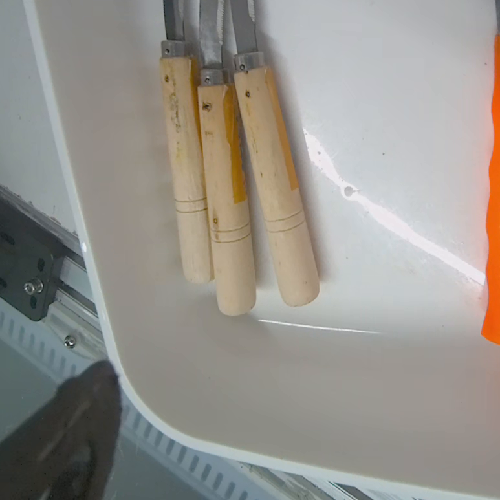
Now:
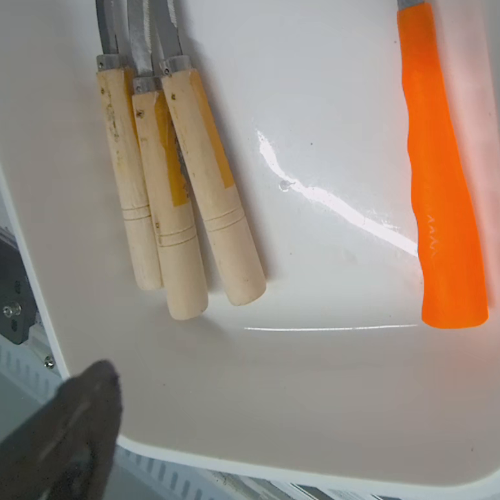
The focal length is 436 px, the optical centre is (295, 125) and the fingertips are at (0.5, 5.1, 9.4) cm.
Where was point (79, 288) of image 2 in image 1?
[131, 278]
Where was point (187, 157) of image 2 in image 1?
[255, 156]
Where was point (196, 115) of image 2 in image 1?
[269, 115]
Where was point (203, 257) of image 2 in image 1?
[255, 254]
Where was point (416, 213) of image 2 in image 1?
[489, 233]
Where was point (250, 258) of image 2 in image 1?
[308, 261]
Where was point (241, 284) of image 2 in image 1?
[300, 286]
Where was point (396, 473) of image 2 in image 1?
[440, 481]
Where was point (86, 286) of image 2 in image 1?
[138, 277]
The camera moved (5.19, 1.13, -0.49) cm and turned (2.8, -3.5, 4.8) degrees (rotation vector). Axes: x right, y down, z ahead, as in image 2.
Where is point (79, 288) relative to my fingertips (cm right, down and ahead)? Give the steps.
Match in image 1: (131, 278)
Lens distortion: small
Without the rotation = (131, 278) rotated by (-2.8, 3.5, -4.8) degrees = (172, 311)
Disparity in x = 172 - 79 = 93 px
Pixels from centre = 172 - 295 = -123 px
Depth = (focal length × move right - pixels from centre × move ahead) / disparity = (436 × 5.19 - (-123) × (-0.49)) / 93 = (2262.84 - 60.27) / 93 = 2202.57 / 93 = 23.7 cm
Right of the camera ≈ -11.8 cm
Down from the camera ≈ 8.3 cm
Offset = (right, down, depth) - fingertips = (-11.8, 8.3, 23.7) - (0.5, 5.1, 9.4) = (-12.3, 3.2, 14.3) cm
Would closing now pinch that exact spot? no
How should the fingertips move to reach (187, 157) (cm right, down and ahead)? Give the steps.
Match in image 1: (255, 156)
Lens distortion: small
Without the rotation = (255, 156) rotated by (-2.8, 3.5, -4.8) degrees = (285, 179)
Disparity in x = 285 - 187 = 98 px
Pixels from centre = 285 - 295 = -10 px
Depth = (focal length × move right - pixels from centre × move ahead) / disparity = (436 × 5.19 - (-10) × (-0.49)) / 98 = (2262.84 - 4.9) / 98 = 2257.94 / 98 = 23.0 cm
Right of the camera = (x - centre x) × depth / focal length = (187 - 295) × 23.0 / 436 = -5.7 cm
Down from the camera = (y - centre y) × depth / focal length = (157 - 125) × 23.0 / 436 = 1.7 cm
Offset = (right, down, depth) - fingertips = (-5.7, 1.7, 23.0) - (0.5, 5.1, 9.4) = (-6.2, -3.4, 13.6) cm
Would closing now pinch that exact spot? no
